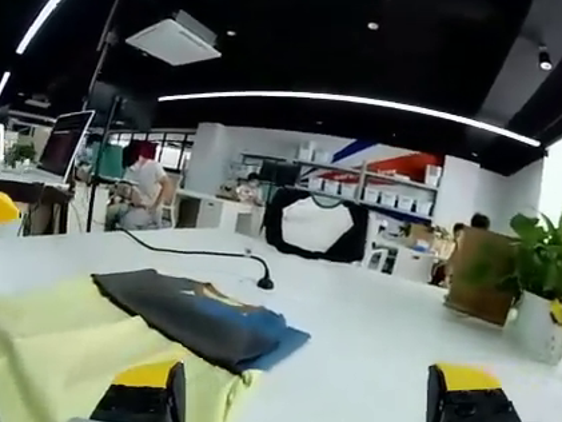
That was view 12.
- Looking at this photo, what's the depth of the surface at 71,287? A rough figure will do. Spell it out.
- three hundred thirty-seven millimetres
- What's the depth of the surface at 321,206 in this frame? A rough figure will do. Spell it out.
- one thousand two hundred ninety-six millimetres
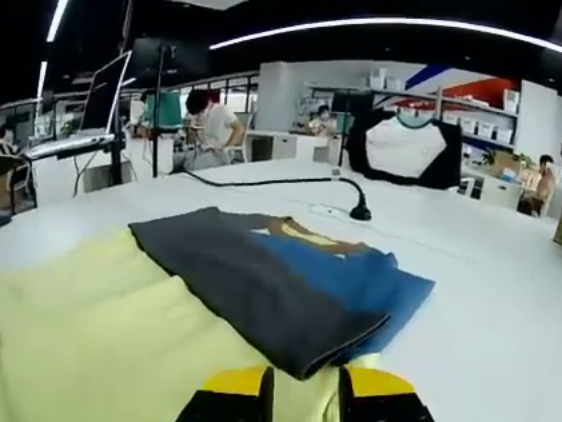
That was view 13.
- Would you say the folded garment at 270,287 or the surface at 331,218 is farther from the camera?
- the surface at 331,218
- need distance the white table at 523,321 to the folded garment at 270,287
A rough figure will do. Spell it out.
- two hundred sixty-seven millimetres
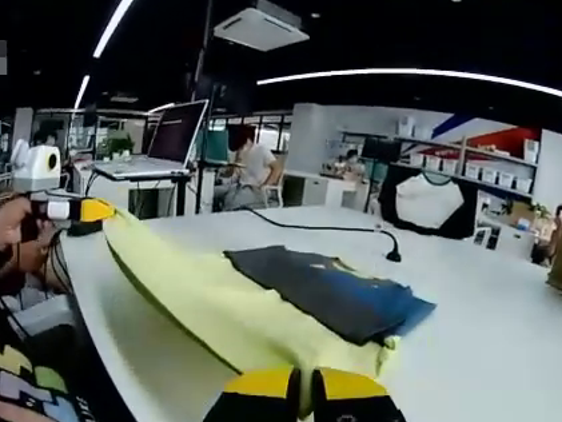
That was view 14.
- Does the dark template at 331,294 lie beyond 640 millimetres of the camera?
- nope
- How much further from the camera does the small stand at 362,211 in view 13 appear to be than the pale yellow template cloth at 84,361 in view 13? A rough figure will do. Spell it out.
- three hundred twenty-two millimetres
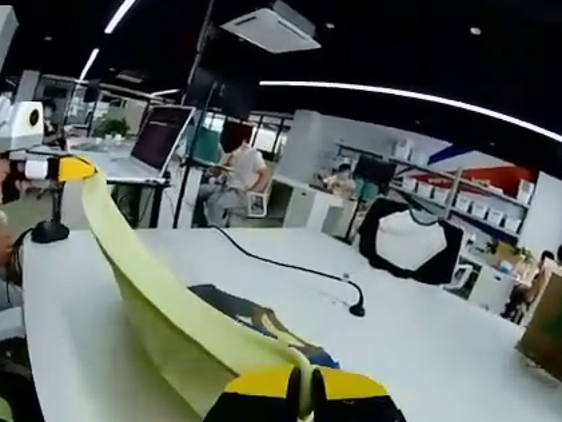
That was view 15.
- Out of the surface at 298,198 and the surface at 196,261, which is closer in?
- the surface at 196,261
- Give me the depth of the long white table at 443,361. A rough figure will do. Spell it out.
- four hundred forty millimetres
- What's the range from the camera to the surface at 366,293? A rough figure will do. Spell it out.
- seven hundred twenty-five millimetres
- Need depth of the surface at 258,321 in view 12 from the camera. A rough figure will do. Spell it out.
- four hundred four millimetres
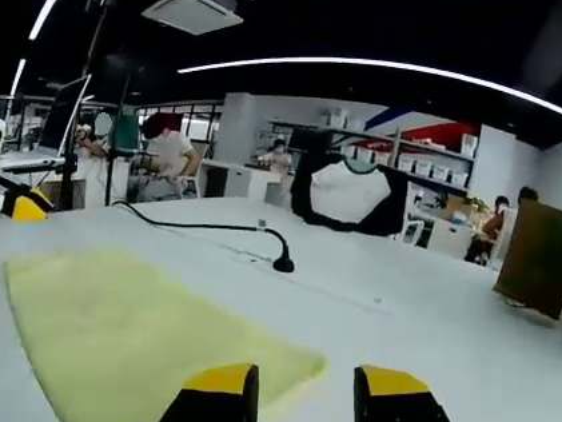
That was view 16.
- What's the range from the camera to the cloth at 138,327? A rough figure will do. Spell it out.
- two hundred thirty-three millimetres
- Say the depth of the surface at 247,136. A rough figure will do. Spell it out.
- six thousand three hundred seventy millimetres
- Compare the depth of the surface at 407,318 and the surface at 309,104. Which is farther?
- the surface at 309,104
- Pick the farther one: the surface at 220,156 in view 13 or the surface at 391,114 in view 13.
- the surface at 220,156 in view 13
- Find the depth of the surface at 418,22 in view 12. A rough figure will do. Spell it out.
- two thousand seventy-nine millimetres
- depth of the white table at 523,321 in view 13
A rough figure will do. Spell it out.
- one hundred ninety-three millimetres
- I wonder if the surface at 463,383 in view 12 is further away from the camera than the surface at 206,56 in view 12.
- nope
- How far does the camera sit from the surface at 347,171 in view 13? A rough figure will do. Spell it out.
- one thousand twenty-four millimetres
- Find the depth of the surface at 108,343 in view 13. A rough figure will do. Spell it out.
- one hundred fifty-seven millimetres
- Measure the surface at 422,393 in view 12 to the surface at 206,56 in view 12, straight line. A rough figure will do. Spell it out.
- three thousand seven hundred sixty millimetres
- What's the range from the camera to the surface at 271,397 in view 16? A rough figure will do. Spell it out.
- one hundred eighty-three millimetres
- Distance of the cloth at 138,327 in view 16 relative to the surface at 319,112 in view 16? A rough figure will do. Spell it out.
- five thousand nine hundred twenty-eight millimetres
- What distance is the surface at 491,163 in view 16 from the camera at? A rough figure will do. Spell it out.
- three thousand eight hundred fifty-five millimetres
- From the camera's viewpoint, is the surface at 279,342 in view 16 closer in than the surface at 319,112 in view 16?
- yep
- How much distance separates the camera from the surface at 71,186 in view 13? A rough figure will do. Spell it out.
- one thousand six hundred twenty-two millimetres
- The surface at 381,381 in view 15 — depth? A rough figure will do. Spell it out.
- three hundred fifty-eight millimetres
